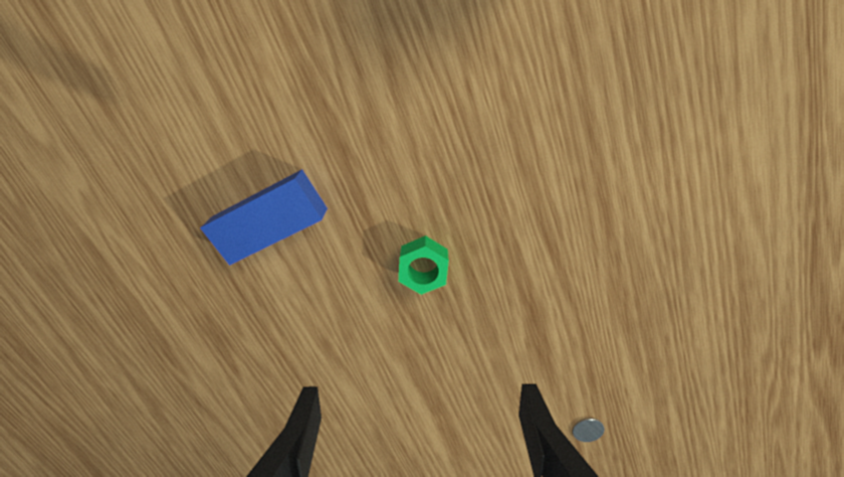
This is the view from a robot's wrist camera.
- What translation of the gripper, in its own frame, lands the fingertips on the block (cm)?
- The fingertips will meet the block after a gripper-frame move of 7.7 centimetres to the left, 2.3 centimetres up and 10.3 centimetres forward.
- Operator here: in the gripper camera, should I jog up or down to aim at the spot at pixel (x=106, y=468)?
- In image space, the end effector points at the spot at pixel (x=106, y=468) after moving down.
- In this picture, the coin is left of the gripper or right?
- The side of the gripper that the coin is on is the right.
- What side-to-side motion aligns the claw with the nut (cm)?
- For the fingers to line up with the nut, the hand should shift 0.5 centimetres to the right.
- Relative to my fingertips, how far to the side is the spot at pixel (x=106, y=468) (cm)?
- Laterally, the spot at pixel (x=106, y=468) lies away from the gripper tips by 22.3 centimetres to the left.
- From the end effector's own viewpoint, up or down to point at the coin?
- To point right at the coin, the image-frame shift for the gripper is down.
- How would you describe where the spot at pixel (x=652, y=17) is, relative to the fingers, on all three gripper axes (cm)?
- Relative to the gripper's fingertips, the spot at pixel (x=652, y=17) is positioned 10.4 centimetres to the right, 11.4 centimetres up and 11.2 centimetres forward.
